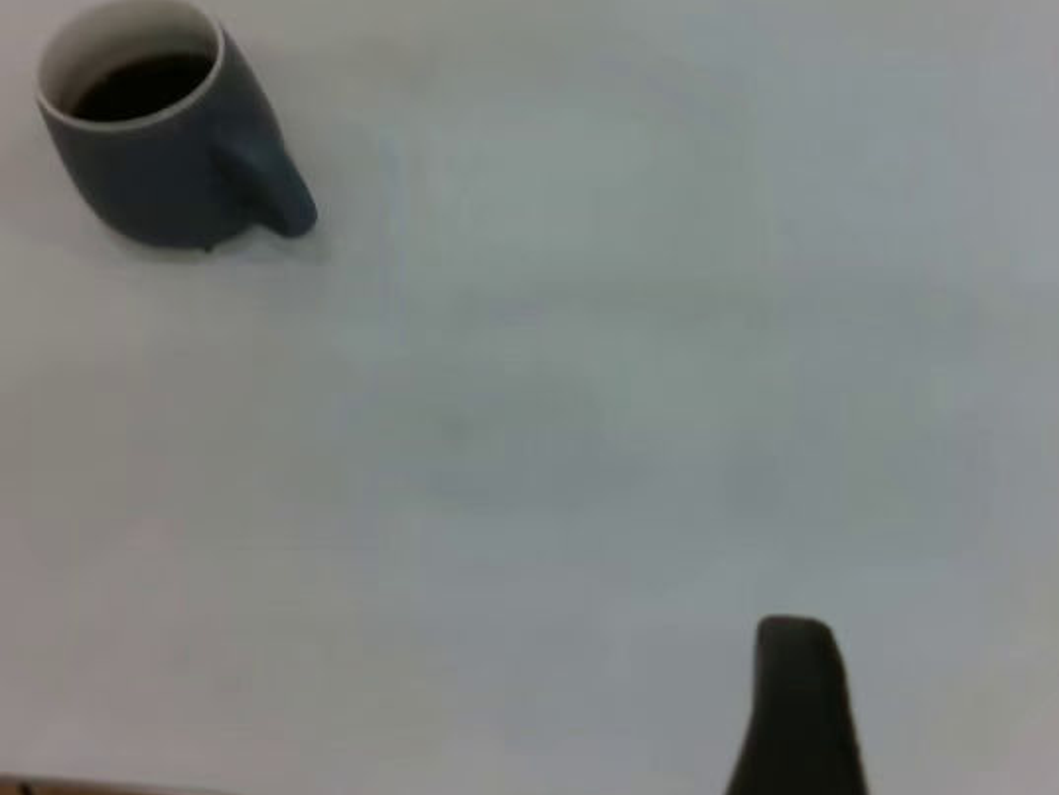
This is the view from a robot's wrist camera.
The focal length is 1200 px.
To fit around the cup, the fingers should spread 91 millimetres.
